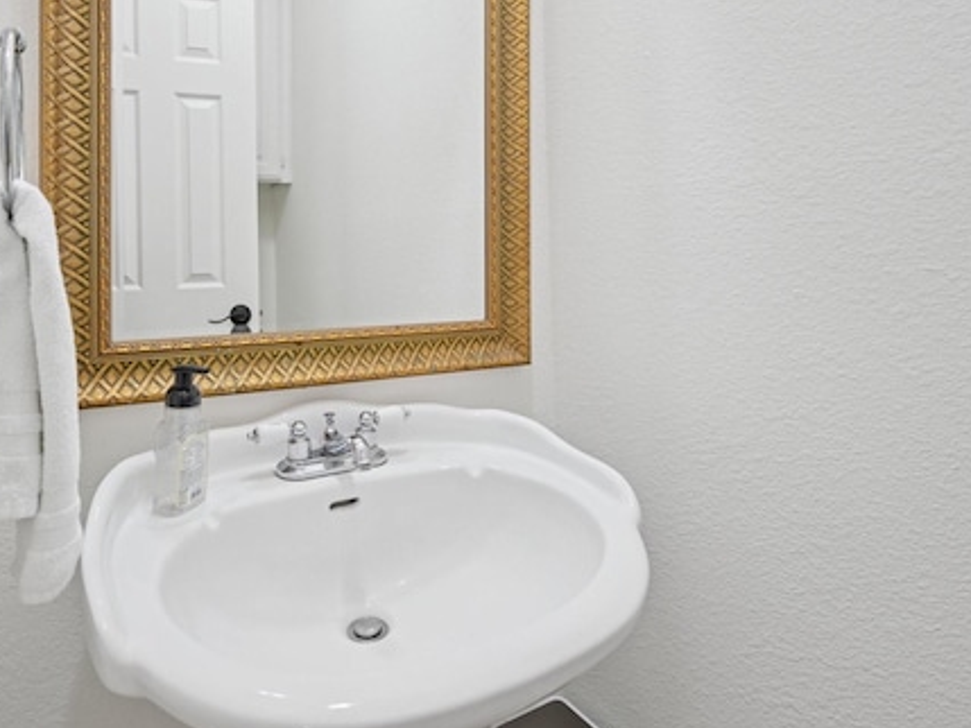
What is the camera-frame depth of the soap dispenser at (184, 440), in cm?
80.3
